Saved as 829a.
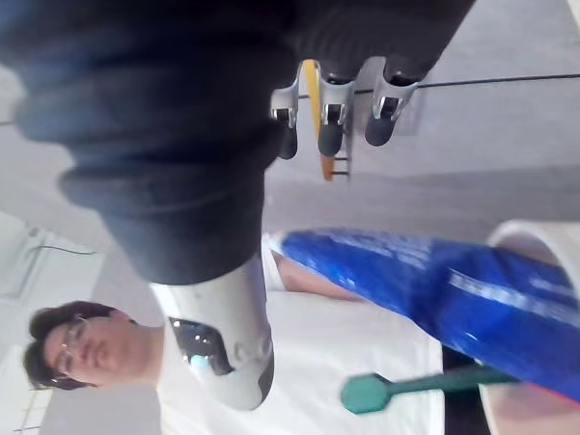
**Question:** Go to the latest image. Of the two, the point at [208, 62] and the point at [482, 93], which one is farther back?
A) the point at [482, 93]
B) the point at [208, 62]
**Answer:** A)

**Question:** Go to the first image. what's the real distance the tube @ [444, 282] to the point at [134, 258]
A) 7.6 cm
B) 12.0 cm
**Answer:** B)

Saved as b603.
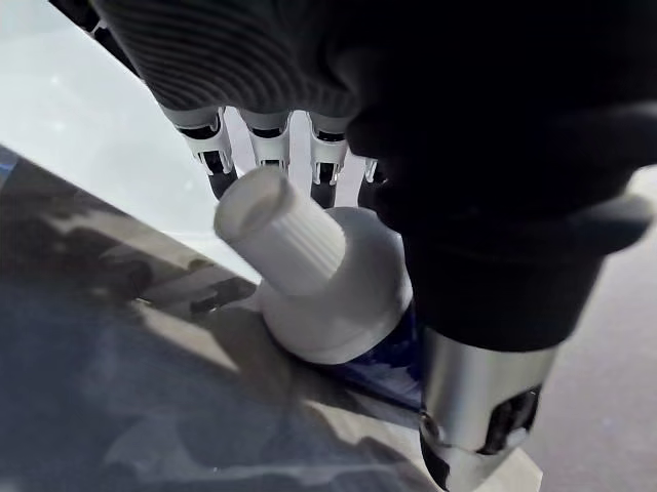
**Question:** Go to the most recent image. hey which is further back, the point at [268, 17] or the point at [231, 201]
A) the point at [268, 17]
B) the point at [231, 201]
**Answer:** B)

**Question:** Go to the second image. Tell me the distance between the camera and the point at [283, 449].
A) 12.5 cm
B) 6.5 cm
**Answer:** B)

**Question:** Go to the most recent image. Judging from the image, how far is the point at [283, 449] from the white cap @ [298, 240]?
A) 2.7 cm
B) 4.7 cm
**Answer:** B)

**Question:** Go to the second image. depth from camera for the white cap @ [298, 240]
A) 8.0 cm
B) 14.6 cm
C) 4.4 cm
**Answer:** A)

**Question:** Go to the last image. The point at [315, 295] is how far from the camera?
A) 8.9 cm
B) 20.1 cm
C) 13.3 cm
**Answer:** A)

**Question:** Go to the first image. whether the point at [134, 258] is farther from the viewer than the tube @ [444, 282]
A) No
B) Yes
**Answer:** A)

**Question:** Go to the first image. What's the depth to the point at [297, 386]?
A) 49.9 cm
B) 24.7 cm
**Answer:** A)

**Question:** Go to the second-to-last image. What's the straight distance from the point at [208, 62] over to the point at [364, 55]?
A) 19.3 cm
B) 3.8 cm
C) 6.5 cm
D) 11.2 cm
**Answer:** B)

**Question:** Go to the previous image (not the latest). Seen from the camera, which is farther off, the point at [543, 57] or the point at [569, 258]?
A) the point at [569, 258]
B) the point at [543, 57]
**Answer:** B)

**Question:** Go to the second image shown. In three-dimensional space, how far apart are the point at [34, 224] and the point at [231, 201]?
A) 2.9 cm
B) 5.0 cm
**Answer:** B)

